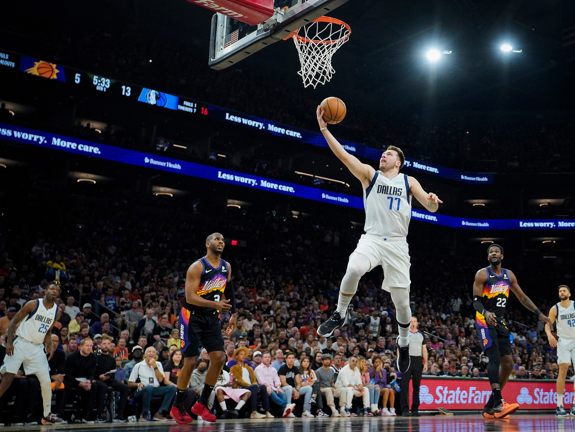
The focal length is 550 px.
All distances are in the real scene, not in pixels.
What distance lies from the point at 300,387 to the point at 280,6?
23.0 ft

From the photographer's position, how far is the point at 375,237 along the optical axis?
18.5 ft

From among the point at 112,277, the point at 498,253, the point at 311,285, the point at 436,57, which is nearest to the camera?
the point at 498,253

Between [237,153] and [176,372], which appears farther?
[237,153]

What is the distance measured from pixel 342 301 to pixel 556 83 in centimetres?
3250

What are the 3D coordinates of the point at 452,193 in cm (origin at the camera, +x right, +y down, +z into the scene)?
(1100, -152, 3621)

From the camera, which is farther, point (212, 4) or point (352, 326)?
point (352, 326)

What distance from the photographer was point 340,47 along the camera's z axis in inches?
1265

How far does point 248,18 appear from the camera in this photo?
269 inches

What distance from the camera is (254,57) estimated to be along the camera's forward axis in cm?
3109

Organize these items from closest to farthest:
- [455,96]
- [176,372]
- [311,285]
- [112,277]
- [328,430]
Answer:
[328,430] < [176,372] < [112,277] < [311,285] < [455,96]

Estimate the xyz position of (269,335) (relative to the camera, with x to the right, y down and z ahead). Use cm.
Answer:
(-47, 314, 1441)

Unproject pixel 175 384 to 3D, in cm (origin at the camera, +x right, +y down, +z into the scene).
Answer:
(-190, 286, 931)

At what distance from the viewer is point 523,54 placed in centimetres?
2949

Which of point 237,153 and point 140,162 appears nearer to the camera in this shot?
point 140,162

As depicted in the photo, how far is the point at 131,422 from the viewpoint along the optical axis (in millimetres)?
8490

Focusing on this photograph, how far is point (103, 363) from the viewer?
9026 mm

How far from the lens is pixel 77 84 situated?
21096 millimetres

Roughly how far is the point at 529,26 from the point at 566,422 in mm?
25375

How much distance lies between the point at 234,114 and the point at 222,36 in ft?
57.8

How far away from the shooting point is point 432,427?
5.19 metres

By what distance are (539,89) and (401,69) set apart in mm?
8925

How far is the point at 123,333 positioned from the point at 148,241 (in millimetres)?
11394
